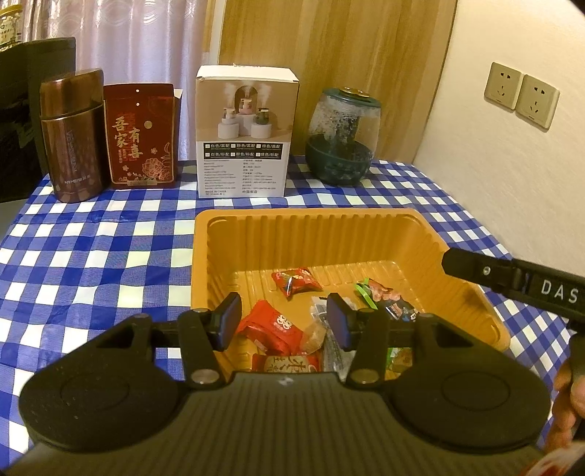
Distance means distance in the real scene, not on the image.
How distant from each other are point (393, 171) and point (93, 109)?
2.005 feet

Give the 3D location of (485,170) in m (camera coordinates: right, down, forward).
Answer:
(0.426, -0.131, 0.459)

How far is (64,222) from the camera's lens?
299mm

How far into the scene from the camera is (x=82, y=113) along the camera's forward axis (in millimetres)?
279

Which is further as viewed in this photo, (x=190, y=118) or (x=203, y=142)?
(x=190, y=118)

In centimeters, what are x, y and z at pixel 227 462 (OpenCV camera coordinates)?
(-1.0, 4.1, 3.5)

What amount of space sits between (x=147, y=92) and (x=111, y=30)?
3.493 feet

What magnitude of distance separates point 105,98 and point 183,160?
0.214 m

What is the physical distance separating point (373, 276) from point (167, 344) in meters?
0.280

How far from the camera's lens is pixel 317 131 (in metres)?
0.448

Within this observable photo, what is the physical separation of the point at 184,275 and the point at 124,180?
217 mm

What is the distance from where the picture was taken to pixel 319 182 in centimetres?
49.3

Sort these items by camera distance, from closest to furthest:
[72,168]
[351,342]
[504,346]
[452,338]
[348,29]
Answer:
[452,338]
[351,342]
[504,346]
[72,168]
[348,29]

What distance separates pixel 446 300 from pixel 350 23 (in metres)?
0.496

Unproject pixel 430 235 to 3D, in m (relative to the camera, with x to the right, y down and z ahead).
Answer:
(0.176, 0.005, 0.298)

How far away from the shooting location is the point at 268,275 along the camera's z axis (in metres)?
0.303

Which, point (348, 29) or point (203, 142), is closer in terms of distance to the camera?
point (203, 142)

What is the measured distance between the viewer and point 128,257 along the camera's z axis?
0.282m

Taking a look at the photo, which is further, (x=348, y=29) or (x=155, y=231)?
(x=348, y=29)

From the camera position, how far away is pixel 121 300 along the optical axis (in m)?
0.236

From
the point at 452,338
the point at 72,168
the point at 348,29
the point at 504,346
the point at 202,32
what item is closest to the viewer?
the point at 452,338

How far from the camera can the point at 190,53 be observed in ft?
3.250

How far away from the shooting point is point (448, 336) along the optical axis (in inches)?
2.99
